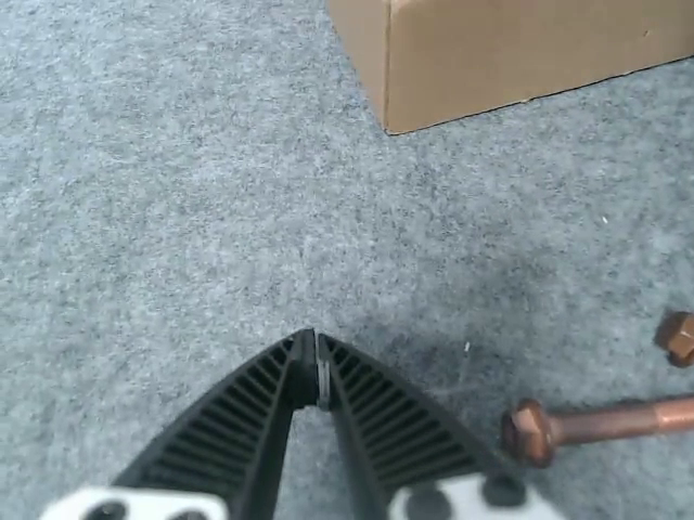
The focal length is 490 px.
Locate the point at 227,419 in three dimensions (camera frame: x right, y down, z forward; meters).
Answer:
(-0.022, 0.030, 0.092)

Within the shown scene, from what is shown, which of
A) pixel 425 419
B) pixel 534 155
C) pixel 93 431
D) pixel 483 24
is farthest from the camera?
pixel 534 155

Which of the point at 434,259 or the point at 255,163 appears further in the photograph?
the point at 255,163

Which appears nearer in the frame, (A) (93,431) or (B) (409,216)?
(A) (93,431)

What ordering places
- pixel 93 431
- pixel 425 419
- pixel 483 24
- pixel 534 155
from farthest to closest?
pixel 534 155 > pixel 483 24 > pixel 93 431 > pixel 425 419

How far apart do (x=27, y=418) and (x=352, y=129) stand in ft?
0.56

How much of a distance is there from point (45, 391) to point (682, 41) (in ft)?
1.00

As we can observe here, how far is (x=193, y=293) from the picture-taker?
19.0cm

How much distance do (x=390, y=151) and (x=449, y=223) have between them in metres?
0.04

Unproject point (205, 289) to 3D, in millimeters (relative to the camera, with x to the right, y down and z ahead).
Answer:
(-55, 12, 191)

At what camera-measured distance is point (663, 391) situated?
0.17 meters

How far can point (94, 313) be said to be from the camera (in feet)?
0.62

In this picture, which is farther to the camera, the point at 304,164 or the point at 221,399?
the point at 304,164

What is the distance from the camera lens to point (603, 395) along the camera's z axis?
16.6 cm

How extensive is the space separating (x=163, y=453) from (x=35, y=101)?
23.2cm

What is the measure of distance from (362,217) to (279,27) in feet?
0.42

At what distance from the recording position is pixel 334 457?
0.526 ft

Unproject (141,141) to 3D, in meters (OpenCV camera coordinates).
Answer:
(-0.095, -0.055, 0.228)

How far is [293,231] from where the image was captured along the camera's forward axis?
20.1 centimetres

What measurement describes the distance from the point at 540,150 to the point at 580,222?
0.04 metres

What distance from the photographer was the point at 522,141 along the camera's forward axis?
0.717 feet

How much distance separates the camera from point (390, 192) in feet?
0.68

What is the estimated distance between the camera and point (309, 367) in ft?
0.38
